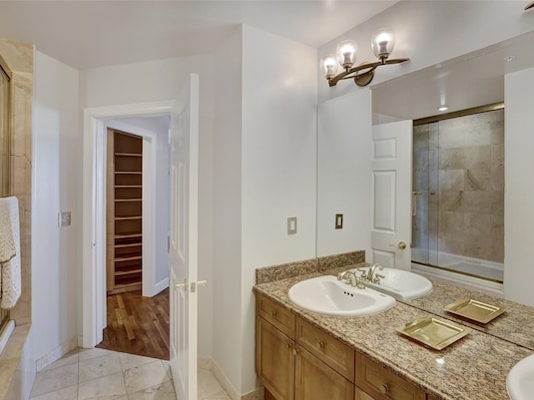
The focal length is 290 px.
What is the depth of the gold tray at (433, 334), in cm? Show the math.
Endpoints: (397, 330), (469, 332)
Actual span ~ 28.3 cm
Apparent span = sqrt((469 - 397)**2 + (332 - 330)**2) = 72 px
Distance = focal length * actual span / apparent span = 290 * 28.3 / 72 = 114.0 cm
